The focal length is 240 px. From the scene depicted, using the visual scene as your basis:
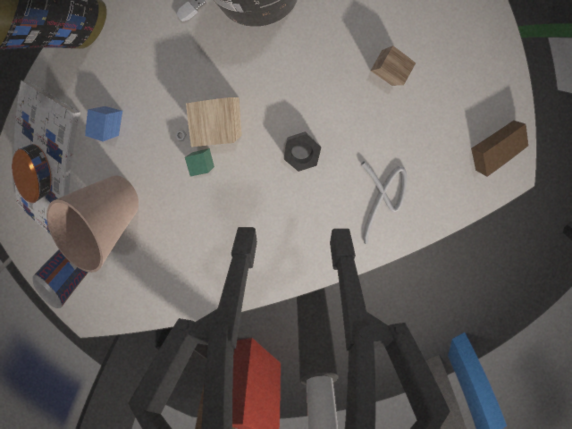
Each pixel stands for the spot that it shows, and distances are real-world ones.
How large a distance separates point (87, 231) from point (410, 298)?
1.899 meters

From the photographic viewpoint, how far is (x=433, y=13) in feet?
0.485

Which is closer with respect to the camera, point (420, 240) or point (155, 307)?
point (420, 240)

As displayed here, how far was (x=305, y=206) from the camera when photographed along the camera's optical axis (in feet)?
0.845

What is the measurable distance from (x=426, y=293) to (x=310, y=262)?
67.77 inches

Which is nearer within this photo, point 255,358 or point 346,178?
point 346,178

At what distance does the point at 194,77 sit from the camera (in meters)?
0.190

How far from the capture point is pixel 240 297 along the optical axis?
0.321 ft

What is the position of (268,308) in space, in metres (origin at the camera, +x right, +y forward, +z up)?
(-0.122, 1.562, -0.662)

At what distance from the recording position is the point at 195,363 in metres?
2.082

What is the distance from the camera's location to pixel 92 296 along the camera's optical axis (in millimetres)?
356

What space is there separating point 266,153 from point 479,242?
1820mm

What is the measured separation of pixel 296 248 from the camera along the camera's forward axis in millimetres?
285

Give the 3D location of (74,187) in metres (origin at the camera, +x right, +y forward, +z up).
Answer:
(-0.305, 0.242, 0.039)

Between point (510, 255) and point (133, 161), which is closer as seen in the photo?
point (133, 161)

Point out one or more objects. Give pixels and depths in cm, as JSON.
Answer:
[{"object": "block", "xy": [214, 121], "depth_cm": 17.8}, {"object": "nut", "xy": [305, 161], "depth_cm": 22.3}, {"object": "plug", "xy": [189, 9], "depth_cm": 14.9}, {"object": "cube", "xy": [393, 66], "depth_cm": 16.2}, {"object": "cup", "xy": [100, 214], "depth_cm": 17.6}]

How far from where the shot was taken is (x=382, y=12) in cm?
15.6

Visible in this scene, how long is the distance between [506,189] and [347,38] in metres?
0.307
